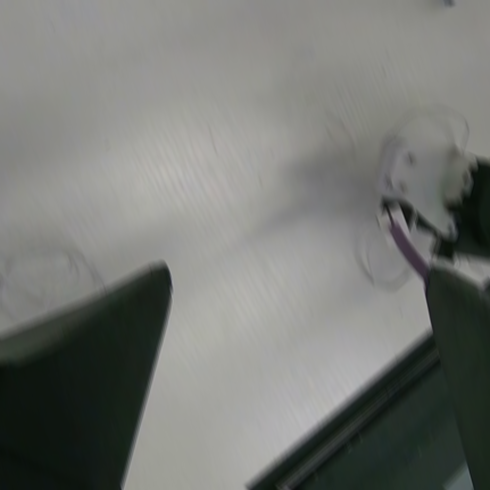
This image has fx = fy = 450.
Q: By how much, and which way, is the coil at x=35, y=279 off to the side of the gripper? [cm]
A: left 17.9 centimeters
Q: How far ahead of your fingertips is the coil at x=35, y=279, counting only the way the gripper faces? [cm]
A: 7.9 centimeters
